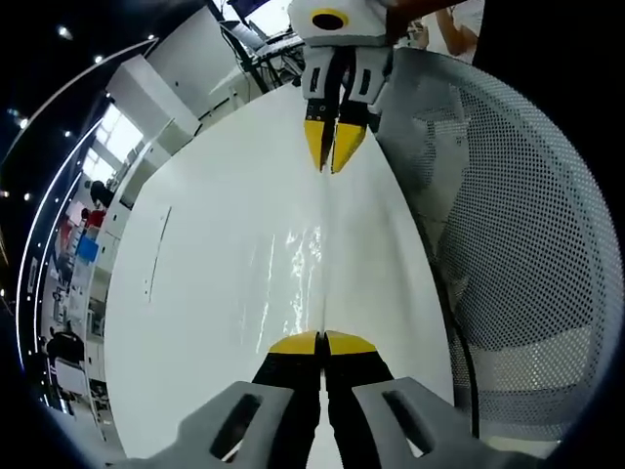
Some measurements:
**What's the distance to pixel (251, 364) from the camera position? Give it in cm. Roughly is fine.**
~22 centimeters

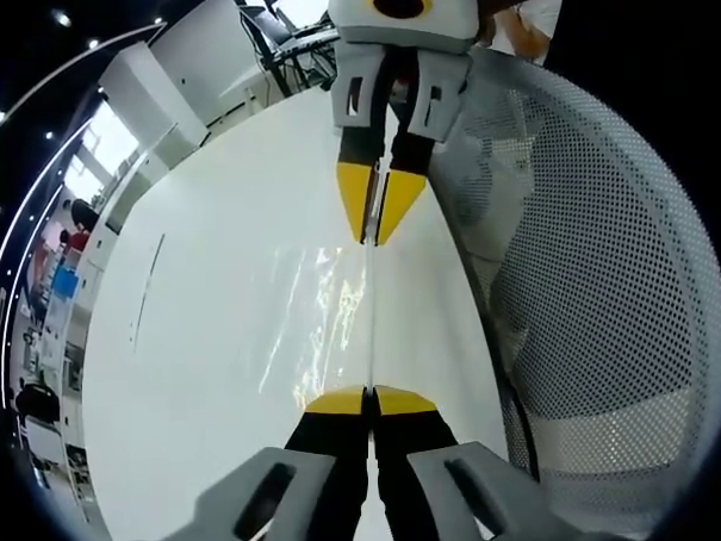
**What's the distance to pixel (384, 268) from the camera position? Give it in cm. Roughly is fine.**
~25 centimeters

